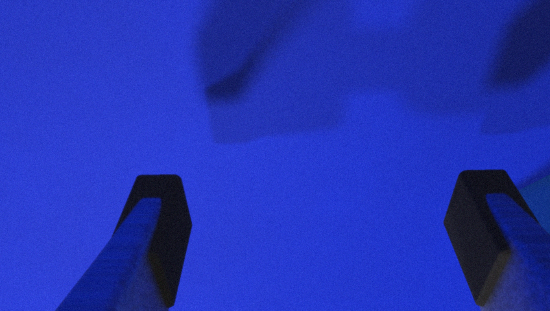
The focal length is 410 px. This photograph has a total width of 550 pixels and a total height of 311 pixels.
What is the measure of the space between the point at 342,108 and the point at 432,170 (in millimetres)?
38

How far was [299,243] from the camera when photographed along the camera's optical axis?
0.492 feet

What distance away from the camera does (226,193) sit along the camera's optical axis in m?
0.134

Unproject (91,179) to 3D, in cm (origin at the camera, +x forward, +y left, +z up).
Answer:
(13.0, 5.7, -0.7)

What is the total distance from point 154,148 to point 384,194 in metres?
0.074

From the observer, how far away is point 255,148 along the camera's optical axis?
12.3 centimetres

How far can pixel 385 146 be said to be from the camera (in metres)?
0.123

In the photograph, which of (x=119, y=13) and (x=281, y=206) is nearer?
(x=119, y=13)

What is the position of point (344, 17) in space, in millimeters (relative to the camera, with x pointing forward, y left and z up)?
(98, -17, 33)

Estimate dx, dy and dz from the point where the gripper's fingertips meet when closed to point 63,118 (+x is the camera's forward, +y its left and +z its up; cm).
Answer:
(1.8, 6.9, 2.1)

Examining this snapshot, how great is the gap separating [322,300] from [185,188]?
0.081 metres

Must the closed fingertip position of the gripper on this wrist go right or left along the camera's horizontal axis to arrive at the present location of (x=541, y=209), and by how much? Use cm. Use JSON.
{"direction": "right", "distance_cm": 7.1}

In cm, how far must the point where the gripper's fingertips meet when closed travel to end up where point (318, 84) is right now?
3.2

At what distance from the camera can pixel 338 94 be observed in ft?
0.365

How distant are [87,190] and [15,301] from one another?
7.9 cm

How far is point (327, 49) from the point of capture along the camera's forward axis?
103 millimetres

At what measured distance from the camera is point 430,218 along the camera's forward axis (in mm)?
142

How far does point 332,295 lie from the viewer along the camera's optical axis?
17.1 cm

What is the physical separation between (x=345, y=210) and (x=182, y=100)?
0.065 meters

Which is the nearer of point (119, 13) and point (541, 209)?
point (119, 13)

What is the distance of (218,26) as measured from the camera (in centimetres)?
9.9

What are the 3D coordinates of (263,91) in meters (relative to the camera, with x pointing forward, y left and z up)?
(0.110, 0.003, 0.017)

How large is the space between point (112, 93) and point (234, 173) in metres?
0.042
